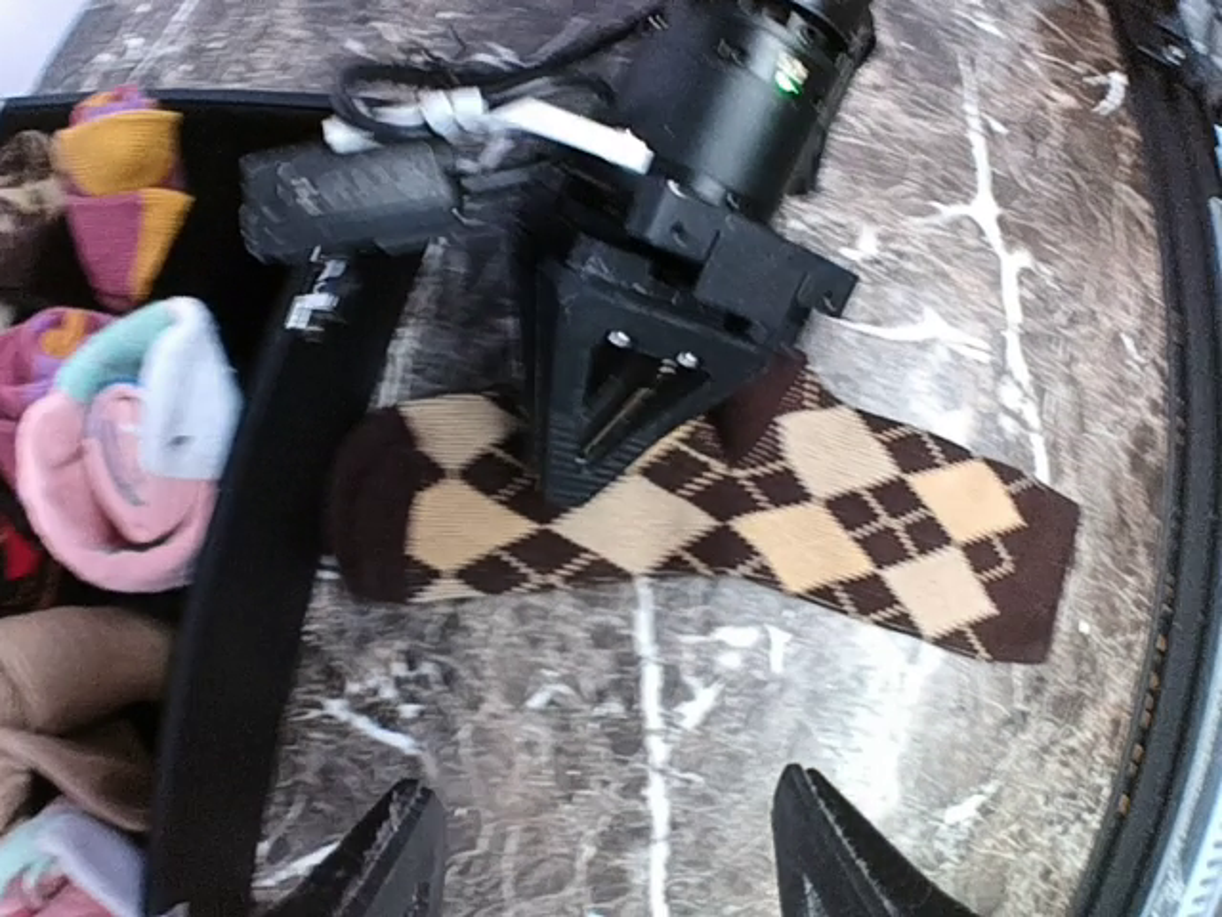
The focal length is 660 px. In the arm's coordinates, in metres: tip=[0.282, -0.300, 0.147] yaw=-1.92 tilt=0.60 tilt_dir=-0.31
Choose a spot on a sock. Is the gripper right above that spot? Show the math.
Sock: pixel (850, 511)
Spot straight below the gripper: (619, 681)
Error right in the image ≈ 0.084 m
Error up in the image ≈ 0.057 m
Image right, in the arm's axes = (cos(yaw), sin(yaw)) = (cos(-1.92), sin(-1.92)) = (-0.342, -0.940)
Image up, in the arm's axes = (-sin(yaw), cos(yaw)) = (0.940, -0.342)
Move = error right × image right + error up × image up = 0.084 × (-0.342, -0.940) + 0.057 × (0.940, -0.342) = (0.025, -0.098) m
Goal = tip + move = (0.282, -0.300) + (0.025, -0.098) = (0.307, -0.398) m
Length of the move = √(0.025² + (-0.098)²) = 0.101 m
Lined up (within 0.02 m)? 0.101 ≥ 0.02, so no
